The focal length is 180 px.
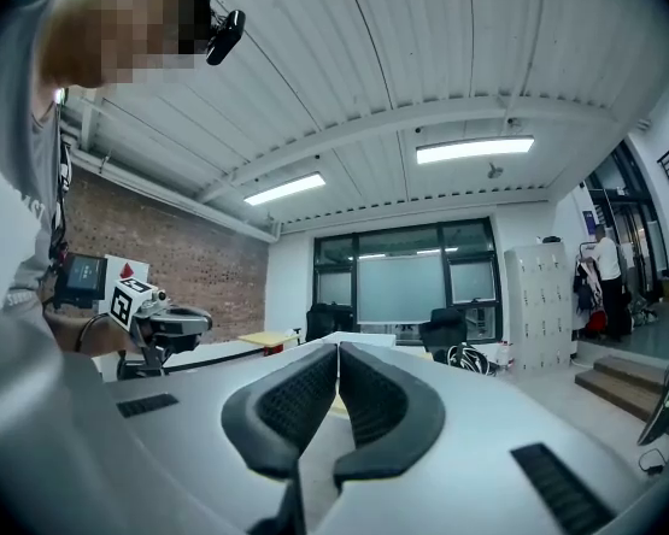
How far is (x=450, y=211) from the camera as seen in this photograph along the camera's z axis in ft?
8.901

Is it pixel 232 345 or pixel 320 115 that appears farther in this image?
pixel 232 345

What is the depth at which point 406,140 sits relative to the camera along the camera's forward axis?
5.353ft

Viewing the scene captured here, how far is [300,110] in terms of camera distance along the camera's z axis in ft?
4.347

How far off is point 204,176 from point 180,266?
4.809 feet

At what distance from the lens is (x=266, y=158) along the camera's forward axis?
6.100ft

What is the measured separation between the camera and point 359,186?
2.605 meters

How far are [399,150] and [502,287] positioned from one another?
276.6 centimetres

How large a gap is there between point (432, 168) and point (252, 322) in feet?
14.319

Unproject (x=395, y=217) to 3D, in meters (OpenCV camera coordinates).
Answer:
(1.122, -0.907, 3.120)

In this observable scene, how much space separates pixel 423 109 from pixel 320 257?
3381 millimetres

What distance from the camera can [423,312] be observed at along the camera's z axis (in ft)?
10.035

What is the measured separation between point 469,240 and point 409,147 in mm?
2232

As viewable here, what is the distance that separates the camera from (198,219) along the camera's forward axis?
269.6 centimetres

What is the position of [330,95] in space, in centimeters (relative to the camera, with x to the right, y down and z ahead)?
(-4.3, -147.0, 117.9)

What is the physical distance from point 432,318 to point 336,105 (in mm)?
2244

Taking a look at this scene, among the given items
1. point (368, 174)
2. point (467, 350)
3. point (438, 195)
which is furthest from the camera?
point (438, 195)

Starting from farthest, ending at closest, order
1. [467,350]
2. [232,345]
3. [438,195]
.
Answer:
[232,345] > [438,195] > [467,350]

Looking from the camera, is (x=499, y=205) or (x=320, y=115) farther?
(x=499, y=205)

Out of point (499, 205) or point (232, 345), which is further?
point (232, 345)

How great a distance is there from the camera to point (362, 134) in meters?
1.405

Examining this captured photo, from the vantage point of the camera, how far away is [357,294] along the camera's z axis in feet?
11.738

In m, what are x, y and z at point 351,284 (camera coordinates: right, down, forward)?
(0.337, 0.354, 3.628)
